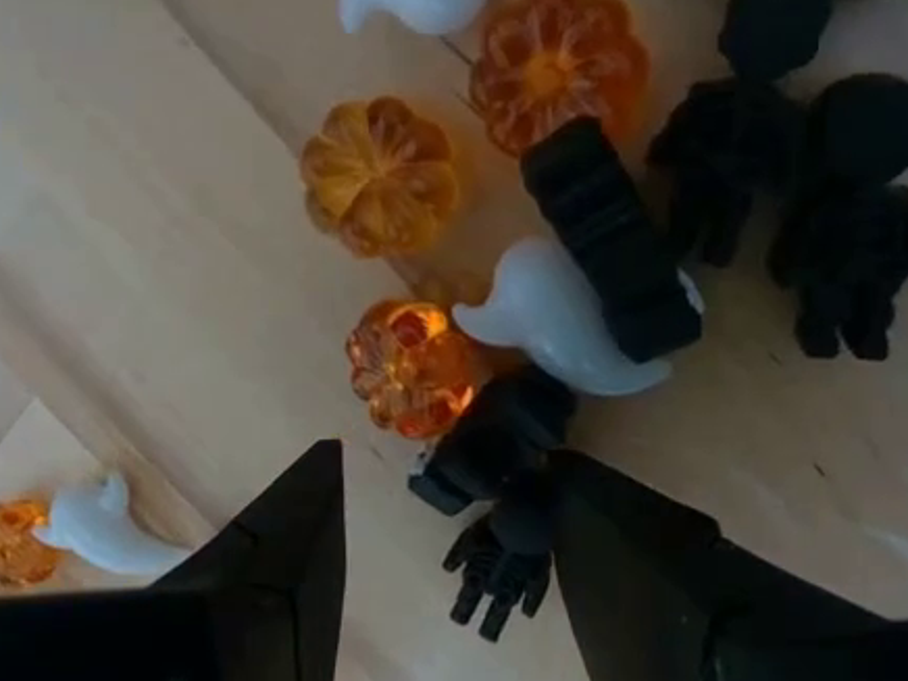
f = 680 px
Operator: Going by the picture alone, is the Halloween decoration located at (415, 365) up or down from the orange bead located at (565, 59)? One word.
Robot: Down
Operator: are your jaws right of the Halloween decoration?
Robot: Yes
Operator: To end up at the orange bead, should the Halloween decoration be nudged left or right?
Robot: Right
